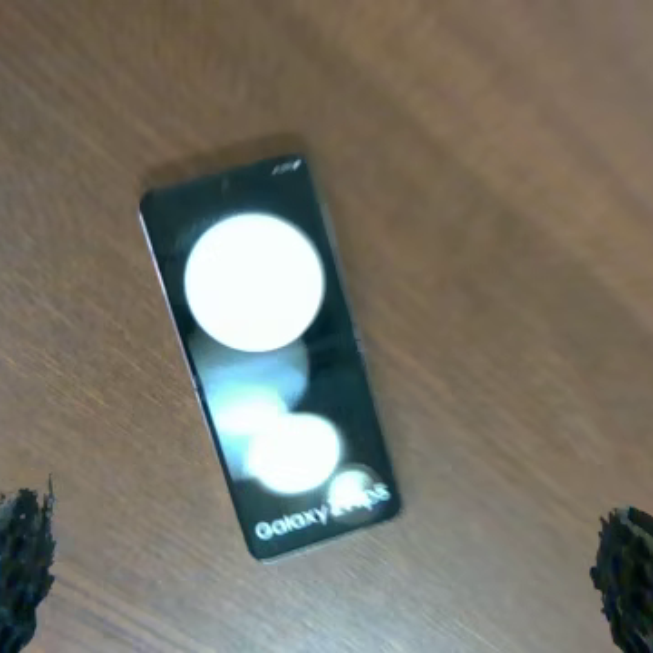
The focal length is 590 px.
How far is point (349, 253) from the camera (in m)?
0.257
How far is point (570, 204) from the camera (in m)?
0.269
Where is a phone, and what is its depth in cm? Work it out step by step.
Position in the image: (236, 229)
Endpoints: (219, 174), (332, 536)
Apparent span = √((332 − 219)² + (536 − 174)²) = 379 px
True span ≈ 16.4 cm
Distance = focal length × true span / apparent span = 590 × 16.4 / 379 = 25.5 cm
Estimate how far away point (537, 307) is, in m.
0.272
